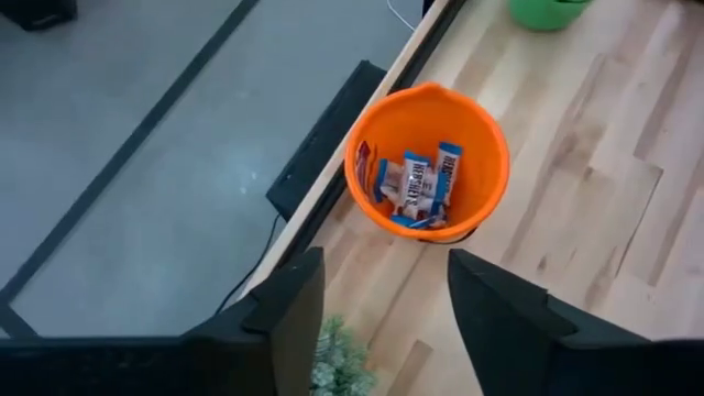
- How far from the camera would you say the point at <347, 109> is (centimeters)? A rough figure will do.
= 93
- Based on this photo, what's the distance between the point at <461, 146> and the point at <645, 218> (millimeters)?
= 268
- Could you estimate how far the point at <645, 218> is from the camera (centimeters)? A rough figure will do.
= 47
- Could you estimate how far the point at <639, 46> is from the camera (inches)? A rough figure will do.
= 21
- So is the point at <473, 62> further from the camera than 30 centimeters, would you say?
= Yes.
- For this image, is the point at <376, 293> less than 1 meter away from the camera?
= Yes.
